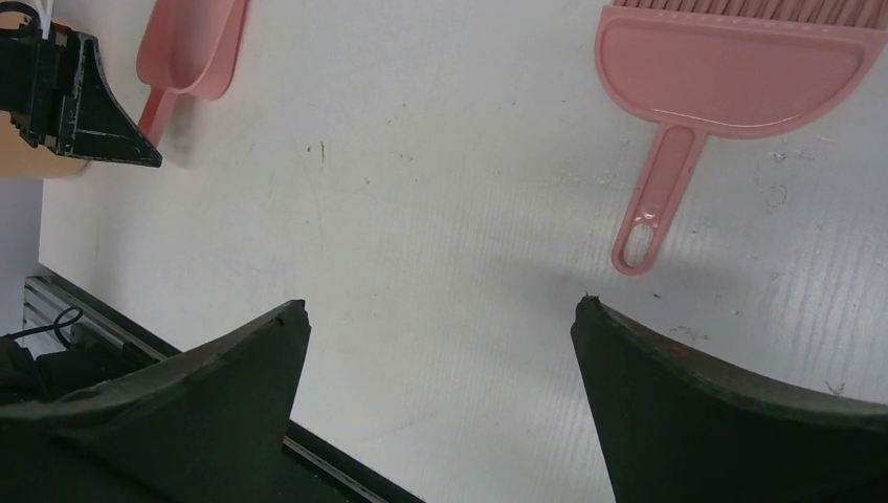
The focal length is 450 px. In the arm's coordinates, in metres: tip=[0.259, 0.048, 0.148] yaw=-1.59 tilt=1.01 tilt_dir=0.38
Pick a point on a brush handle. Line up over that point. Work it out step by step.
Brush handle: pixel (649, 210)
Spot straight below the gripper: (565, 287)
Offset right in the image ≈ 0.046 m
Offset up in the image ≈ 0.042 m
Image right, in the arm's axes = (cos(yaw), sin(yaw)) = (cos(-1.59), sin(-1.59)) = (-0.019, -1.000)
Image up, in the arm's axes = (-sin(yaw), cos(yaw)) = (1.000, -0.019)
Move = offset right × image right + offset up × image up = 0.046 × (-0.019, -1.000) + 0.042 × (1.000, -0.019) = (0.041, -0.047) m
Goal = tip + move = (0.259, 0.048) + (0.041, -0.047) = (0.300, 0.001) m
Length of the move = √(0.041² + (-0.047)²) = 0.062 m
Lined up already (within 0.02 m)? 0.062 ≥ 0.02, so no
